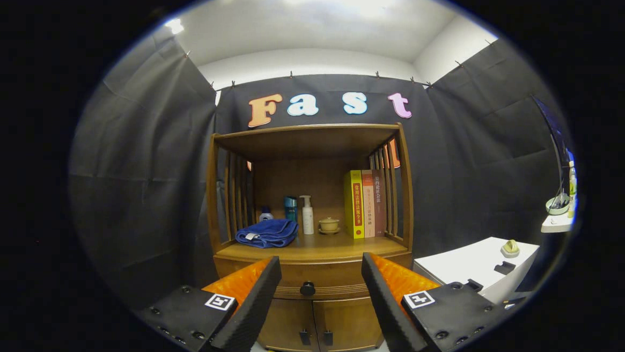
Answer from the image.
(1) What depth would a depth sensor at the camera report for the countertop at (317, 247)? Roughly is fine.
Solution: Approximately 0.48 m.
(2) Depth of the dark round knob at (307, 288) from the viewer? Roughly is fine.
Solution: 0.31 m or so.
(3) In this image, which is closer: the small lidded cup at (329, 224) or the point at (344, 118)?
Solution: It's the small lidded cup at (329, 224).
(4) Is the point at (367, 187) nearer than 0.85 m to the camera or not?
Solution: Yes
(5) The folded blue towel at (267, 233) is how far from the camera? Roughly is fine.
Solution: Estimated at 0.51 m.
